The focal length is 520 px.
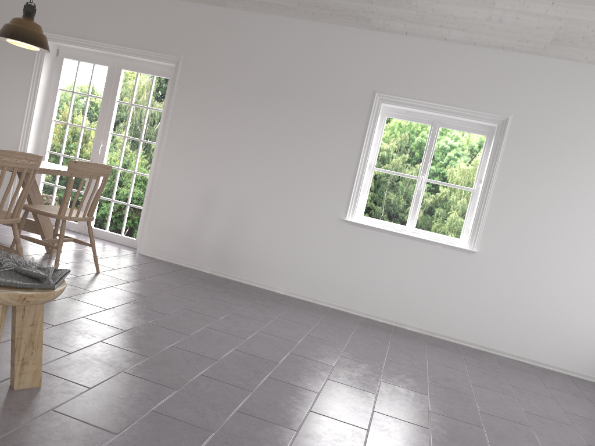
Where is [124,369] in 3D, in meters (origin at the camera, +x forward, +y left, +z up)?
(2.57, 0.86, -0.73)

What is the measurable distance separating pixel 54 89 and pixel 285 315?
3.83m

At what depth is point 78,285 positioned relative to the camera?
3.81 metres

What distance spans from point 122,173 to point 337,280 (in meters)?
2.67

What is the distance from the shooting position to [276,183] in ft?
16.6

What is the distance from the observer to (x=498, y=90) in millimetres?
4566

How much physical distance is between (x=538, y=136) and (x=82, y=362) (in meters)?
3.99

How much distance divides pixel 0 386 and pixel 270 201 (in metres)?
3.22

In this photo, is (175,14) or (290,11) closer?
(290,11)

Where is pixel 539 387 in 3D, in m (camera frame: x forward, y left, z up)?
(3.90, -1.83, -1.25)

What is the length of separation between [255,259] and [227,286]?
0.42 metres

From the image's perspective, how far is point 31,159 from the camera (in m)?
3.30

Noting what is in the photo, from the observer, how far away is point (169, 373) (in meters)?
2.65

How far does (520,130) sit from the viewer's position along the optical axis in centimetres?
453

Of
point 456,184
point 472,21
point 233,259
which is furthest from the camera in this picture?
point 233,259

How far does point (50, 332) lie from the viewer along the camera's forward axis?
2.82 metres

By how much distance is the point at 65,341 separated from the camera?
9.00 ft

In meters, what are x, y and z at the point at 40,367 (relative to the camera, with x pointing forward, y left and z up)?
(2.20, 1.09, -0.62)

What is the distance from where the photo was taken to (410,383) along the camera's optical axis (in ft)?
10.9

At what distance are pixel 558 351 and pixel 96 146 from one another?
5.08 meters

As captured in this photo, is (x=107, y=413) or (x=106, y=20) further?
(x=106, y=20)

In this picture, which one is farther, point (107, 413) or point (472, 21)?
point (472, 21)

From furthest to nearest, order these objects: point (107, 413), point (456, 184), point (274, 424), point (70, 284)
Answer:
point (456, 184) → point (70, 284) → point (274, 424) → point (107, 413)
